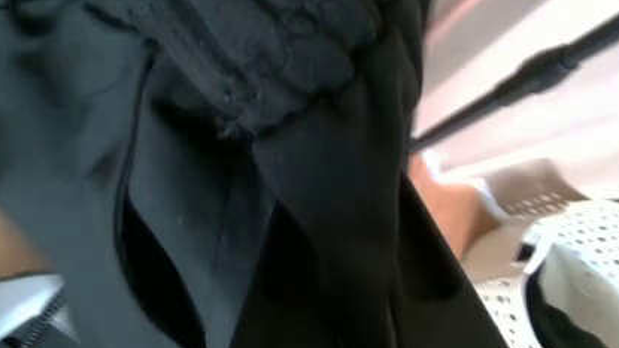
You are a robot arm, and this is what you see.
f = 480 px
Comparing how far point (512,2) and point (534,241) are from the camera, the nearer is point (512,2).
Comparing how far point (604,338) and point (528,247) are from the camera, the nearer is point (528,247).
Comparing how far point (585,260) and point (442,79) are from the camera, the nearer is point (442,79).
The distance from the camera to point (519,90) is 0.425 m.
